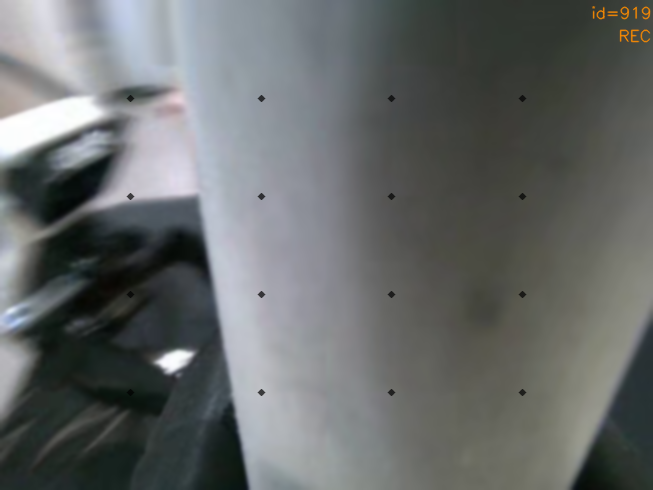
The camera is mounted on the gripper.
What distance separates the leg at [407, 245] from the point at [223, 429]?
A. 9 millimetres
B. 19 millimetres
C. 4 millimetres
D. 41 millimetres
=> D.
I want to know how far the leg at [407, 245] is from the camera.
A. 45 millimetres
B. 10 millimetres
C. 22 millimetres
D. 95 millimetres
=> A.
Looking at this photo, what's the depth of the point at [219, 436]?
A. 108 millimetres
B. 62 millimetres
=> B.
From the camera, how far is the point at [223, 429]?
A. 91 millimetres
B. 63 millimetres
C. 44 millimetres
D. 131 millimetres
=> B.
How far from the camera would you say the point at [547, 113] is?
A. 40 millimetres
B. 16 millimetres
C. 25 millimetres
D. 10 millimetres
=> A.
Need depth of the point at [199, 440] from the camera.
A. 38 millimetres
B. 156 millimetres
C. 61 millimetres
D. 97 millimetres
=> C.
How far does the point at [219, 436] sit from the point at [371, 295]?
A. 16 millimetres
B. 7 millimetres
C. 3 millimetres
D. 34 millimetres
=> D.
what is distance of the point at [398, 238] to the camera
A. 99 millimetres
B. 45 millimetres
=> B.
